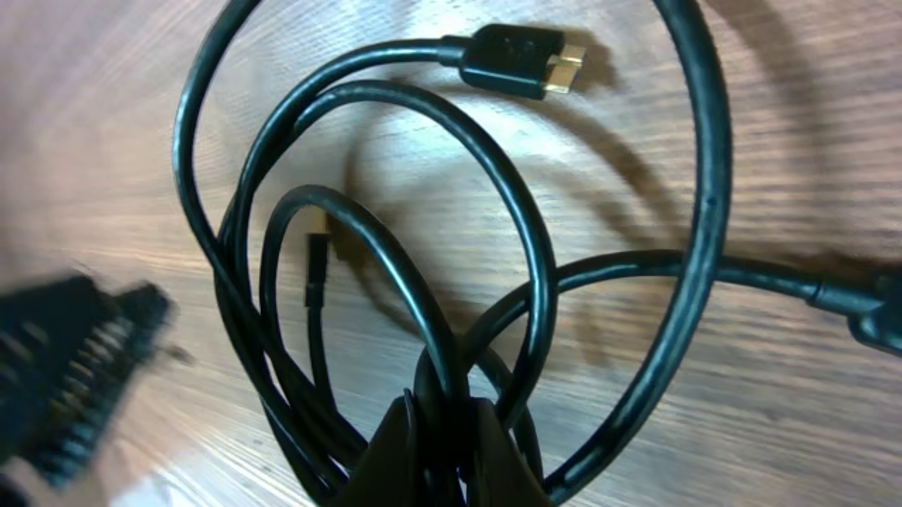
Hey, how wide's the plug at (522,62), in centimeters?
1.5 centimeters
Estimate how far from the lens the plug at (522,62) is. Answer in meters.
0.099 meters
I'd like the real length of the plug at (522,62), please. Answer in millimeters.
26 millimeters
